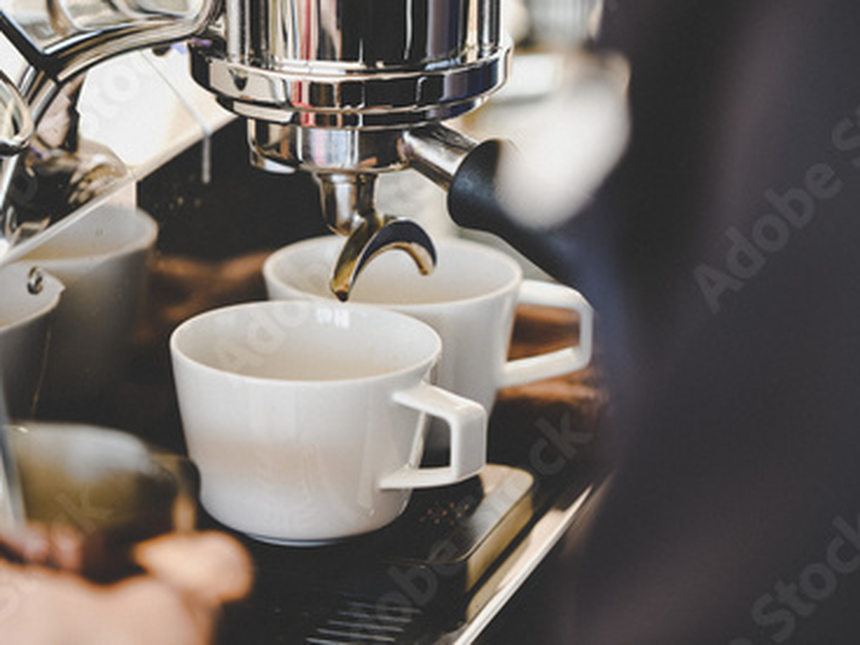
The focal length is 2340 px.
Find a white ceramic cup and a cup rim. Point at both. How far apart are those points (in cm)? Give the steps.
White ceramic cup: pixel (447, 307), depth ~ 76.2 cm
Cup rim: pixel (309, 309), depth ~ 74.9 cm
Difference in the image plane ~ 4.5 cm
Depth difference = 76.2 - 74.9 = 1.3 cm
Straight-line distance = sqrt(difference in the image plane**2 + depth difference**2) = sqrt(4.5**2 + 1.3**2) = 4.7 cm
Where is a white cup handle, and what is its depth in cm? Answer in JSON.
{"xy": [557, 356], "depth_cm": 79.6}
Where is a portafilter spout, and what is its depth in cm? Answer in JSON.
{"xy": [368, 230], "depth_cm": 65.3}
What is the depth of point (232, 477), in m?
0.689
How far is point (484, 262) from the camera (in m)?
0.814
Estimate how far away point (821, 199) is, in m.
0.699
